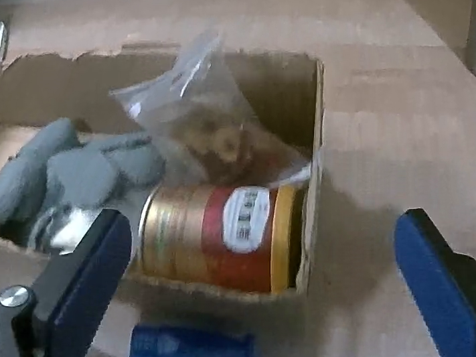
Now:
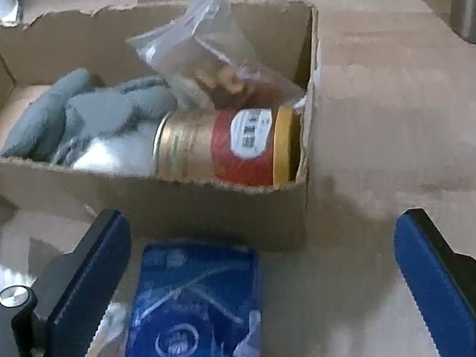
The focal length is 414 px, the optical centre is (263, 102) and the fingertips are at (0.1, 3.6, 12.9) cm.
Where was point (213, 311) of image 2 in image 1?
out of view
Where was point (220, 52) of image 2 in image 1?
[213, 113]
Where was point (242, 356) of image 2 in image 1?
out of view
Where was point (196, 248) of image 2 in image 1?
[188, 333]
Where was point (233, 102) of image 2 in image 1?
[228, 171]
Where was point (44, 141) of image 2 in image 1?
[22, 209]
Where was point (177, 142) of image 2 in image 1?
[164, 228]
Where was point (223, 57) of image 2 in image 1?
[216, 118]
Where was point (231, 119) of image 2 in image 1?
[224, 203]
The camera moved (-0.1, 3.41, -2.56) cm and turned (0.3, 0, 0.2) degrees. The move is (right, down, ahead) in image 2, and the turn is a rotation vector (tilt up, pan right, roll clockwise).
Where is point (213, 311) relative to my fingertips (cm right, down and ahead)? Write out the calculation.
In image 1: out of view, so can't triangulate
Depth by eye ~ 16.4 cm
Right of the camera ~ -2.2 cm
Down from the camera ~ 9.2 cm
Offset = (right, down, depth) - fingertips = (-2.2, 9.2, 16.4) - (0.1, 3.6, 12.9) = (-2.3, 5.6, 3.5) cm
Between the fingers? no
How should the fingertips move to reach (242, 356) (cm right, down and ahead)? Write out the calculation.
In image 1: out of view, so can't triangulate
Depth by eye ~ 15.1 cm
Right of the camera ~ -0.9 cm
Down from the camera ~ 10.8 cm
Offset = (right, down, depth) - fingertips = (-0.9, 10.8, 15.1) - (0.1, 3.6, 12.9) = (-1.0, 7.2, 2.2) cm
Between the fingers? no
